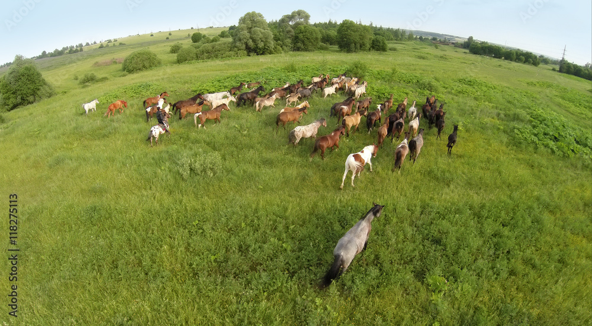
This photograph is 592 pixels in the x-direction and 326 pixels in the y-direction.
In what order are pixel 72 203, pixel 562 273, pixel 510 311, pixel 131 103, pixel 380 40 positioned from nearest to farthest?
pixel 510 311, pixel 562 273, pixel 72 203, pixel 131 103, pixel 380 40

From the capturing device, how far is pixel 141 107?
1617 centimetres

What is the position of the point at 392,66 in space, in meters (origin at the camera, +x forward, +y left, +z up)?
(29.77, -11.13, 11.16)

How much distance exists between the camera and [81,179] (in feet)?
28.6

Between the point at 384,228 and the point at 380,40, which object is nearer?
the point at 384,228

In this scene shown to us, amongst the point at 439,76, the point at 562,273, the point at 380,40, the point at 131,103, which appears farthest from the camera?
the point at 380,40

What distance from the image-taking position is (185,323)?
4.29 m

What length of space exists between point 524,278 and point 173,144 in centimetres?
1220

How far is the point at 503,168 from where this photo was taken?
9.68 meters

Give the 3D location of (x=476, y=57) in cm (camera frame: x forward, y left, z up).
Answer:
(5300, -3713, 2183)

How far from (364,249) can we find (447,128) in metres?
9.89

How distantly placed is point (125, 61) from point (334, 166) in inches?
1823

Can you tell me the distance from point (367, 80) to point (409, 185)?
14.6 metres

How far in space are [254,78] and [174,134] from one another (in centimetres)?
1131

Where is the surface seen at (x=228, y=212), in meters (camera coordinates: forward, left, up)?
(6.66, 1.74, -1.29)

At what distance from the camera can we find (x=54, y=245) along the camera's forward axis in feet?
19.3

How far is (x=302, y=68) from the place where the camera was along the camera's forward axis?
26.2 metres

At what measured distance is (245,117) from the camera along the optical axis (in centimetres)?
1363

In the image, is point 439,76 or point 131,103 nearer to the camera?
point 131,103

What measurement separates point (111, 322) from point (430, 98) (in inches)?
689

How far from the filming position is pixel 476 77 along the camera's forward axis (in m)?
26.4

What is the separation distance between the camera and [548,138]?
12.4 metres

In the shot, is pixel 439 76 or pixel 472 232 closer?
pixel 472 232
